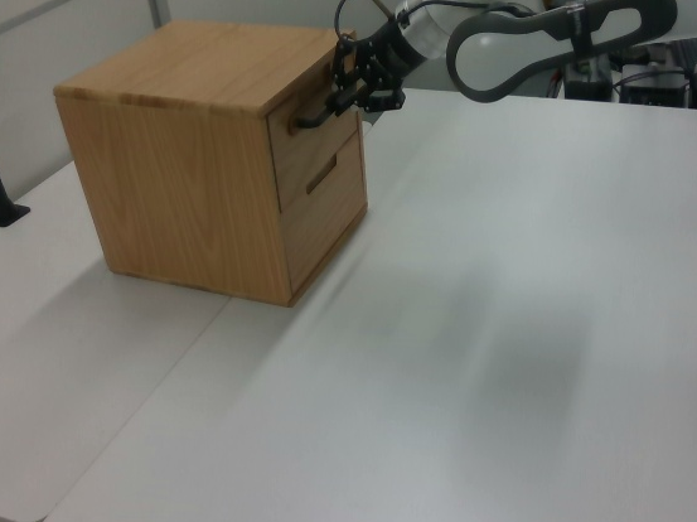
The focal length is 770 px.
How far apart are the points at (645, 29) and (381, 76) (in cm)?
38.2
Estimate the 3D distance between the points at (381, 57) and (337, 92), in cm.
10.9
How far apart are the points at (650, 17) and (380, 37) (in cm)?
36.7
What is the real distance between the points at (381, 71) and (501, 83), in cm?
24.2
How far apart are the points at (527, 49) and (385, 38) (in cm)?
23.7
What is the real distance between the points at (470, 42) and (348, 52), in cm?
25.1
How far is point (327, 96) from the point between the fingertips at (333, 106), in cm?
2.2
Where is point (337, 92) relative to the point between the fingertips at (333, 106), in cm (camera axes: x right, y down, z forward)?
0.7, -1.3, -3.1
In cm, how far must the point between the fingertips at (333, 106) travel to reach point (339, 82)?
5.1
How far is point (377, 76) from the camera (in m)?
1.104
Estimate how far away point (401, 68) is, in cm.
106.2
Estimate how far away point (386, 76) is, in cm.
110.1
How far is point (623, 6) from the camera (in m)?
0.834
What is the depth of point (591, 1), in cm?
85.1
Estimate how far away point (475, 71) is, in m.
0.907
